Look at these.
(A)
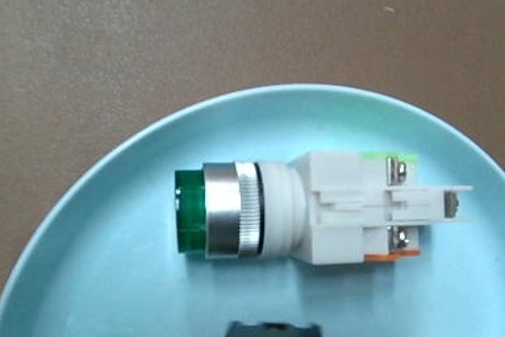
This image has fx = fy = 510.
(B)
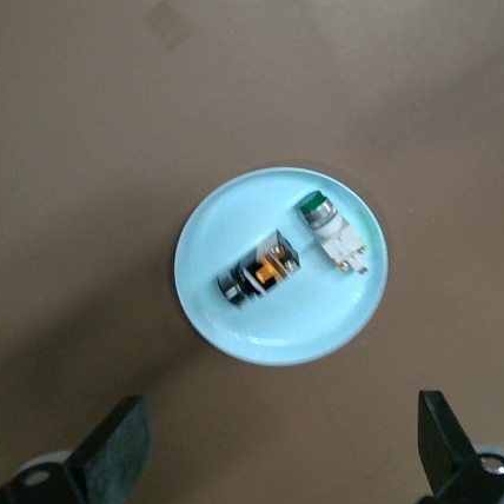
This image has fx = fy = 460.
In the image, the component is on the right.
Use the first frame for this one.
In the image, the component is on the right.
